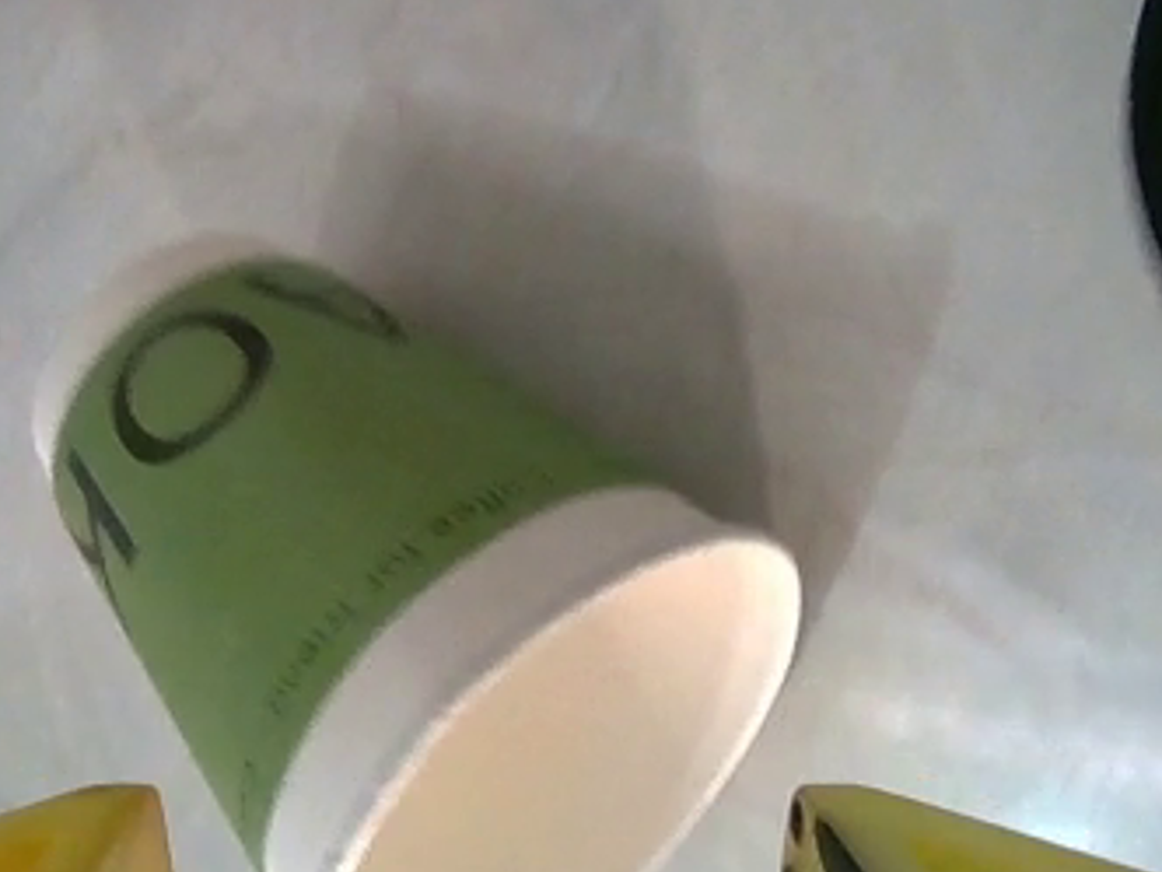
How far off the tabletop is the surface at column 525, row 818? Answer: About 3.3 centimeters
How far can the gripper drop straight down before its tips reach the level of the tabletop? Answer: About 12.3 centimeters
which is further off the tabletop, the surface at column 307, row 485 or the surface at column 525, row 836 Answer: The surface at column 307, row 485
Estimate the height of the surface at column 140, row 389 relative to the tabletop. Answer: About 6.3 centimeters
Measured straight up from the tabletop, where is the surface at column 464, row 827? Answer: About 4.4 centimeters
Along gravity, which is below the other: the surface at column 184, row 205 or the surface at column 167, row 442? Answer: The surface at column 184, row 205
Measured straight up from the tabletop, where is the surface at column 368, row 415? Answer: About 5.4 centimeters
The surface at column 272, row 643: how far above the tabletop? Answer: About 7.8 centimeters
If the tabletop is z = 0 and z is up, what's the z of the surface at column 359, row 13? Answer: About 0.0 centimeters
